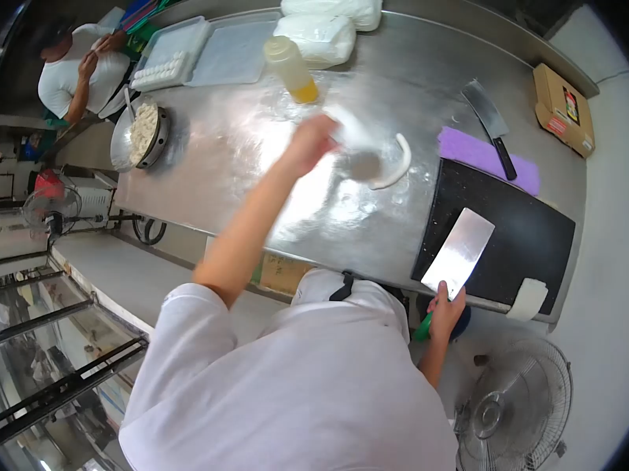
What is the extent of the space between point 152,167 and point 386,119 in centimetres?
78.2

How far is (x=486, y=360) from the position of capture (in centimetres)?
74.1

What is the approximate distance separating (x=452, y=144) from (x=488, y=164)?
10.8 centimetres

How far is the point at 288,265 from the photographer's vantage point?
1.429 meters

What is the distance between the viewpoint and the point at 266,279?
1.506 meters

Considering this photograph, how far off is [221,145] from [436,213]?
0.611 meters

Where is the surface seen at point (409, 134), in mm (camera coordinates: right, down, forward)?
(239, -255, 539)

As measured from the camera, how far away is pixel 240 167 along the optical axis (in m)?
0.631

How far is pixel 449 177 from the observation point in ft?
1.674

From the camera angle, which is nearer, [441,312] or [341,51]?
[441,312]

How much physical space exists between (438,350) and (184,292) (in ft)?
1.570

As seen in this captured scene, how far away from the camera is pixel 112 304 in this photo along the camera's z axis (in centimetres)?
82.9

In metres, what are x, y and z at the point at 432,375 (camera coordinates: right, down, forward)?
(0.257, 0.297, 0.411)

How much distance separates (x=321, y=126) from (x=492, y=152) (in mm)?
482

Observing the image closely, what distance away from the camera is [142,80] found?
0.609 meters

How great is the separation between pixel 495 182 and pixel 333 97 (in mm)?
469

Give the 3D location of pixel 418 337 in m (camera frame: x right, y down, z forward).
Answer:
(0.248, 0.237, 0.497)

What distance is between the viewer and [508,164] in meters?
0.466

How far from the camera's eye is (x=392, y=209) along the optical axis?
1.878 ft
